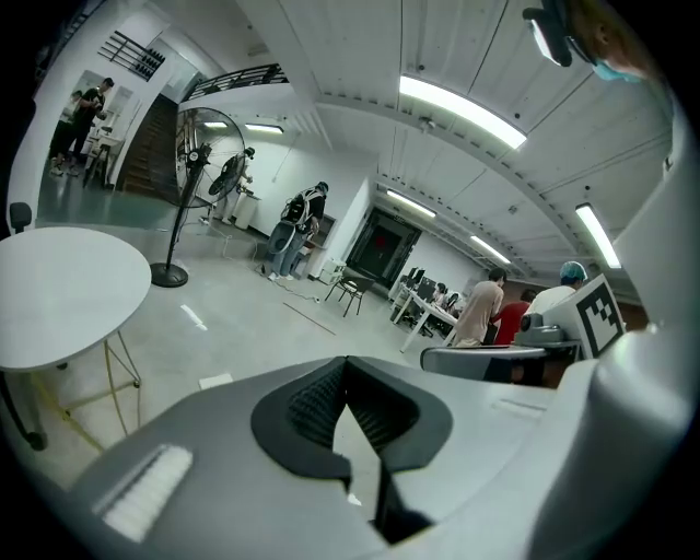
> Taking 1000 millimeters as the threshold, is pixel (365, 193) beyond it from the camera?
Yes.
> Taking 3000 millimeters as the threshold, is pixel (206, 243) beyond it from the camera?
No.
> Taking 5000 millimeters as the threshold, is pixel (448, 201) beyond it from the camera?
No.
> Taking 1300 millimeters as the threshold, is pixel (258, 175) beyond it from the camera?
Yes.
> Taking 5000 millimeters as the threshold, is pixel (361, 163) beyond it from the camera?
No.
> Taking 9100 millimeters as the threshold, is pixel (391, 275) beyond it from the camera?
No.
